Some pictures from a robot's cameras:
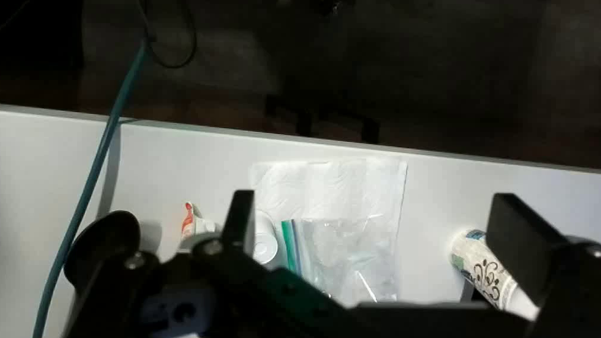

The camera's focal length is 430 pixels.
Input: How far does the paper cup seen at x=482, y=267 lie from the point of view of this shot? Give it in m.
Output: The paper cup seen at x=482, y=267 sits about 0.531 metres away.
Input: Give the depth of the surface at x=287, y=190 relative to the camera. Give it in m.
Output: It's roughly 0.490 metres from the lens.
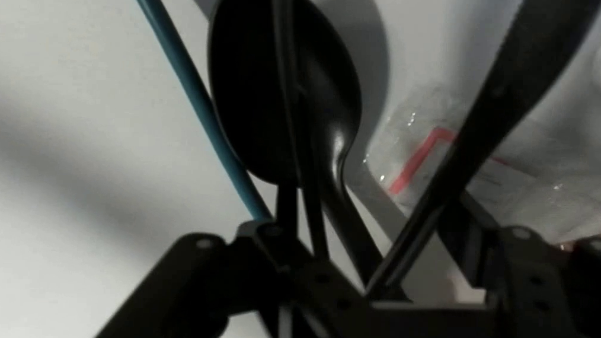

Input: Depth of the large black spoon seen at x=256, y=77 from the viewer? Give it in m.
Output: Approximately 0.175 metres.
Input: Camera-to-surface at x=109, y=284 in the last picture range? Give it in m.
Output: It's 0.259 metres away.
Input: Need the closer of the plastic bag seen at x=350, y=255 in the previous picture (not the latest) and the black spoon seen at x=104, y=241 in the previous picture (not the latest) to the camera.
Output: I'd say the black spoon.
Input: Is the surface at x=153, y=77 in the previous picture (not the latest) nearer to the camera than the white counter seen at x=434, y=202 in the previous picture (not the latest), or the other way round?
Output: The white counter seen at x=434, y=202 in the previous picture (not the latest) sits closer.
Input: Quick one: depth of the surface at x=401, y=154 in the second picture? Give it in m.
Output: The surface at x=401, y=154 in the second picture sits about 0.235 metres away.
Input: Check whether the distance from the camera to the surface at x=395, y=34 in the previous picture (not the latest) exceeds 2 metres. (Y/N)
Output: N
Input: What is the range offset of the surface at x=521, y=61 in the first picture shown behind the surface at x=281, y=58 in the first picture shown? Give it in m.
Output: The surface at x=521, y=61 in the first picture shown sits 0.246 metres further back.
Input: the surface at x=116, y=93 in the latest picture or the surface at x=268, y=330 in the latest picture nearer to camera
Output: The surface at x=268, y=330 in the latest picture is closer.
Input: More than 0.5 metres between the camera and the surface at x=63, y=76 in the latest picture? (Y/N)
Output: N
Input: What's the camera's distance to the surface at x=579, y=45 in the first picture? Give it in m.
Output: 1.549 metres or so.
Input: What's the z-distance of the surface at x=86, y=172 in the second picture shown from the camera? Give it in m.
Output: Estimated at 0.223 metres.
